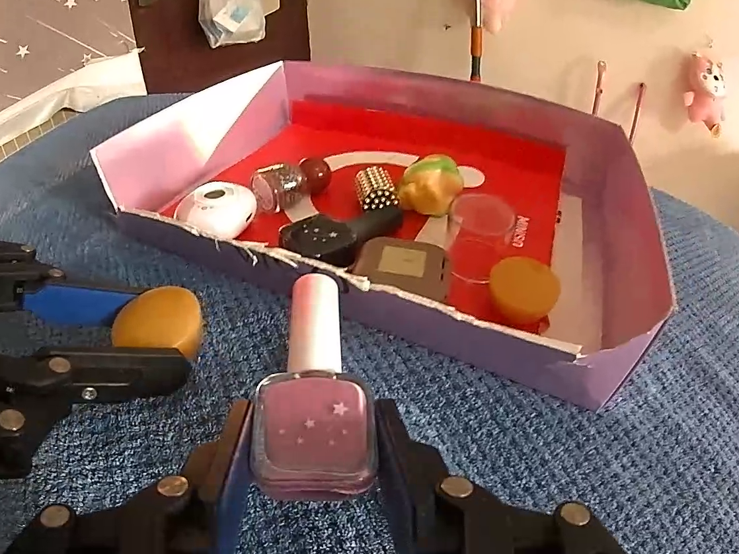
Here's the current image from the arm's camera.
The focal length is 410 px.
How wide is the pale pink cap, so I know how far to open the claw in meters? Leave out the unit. 0.017
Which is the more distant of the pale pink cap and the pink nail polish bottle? pale pink cap
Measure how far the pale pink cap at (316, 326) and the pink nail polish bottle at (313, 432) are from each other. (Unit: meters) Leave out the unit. 0.039
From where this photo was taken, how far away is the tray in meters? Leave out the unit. 0.141
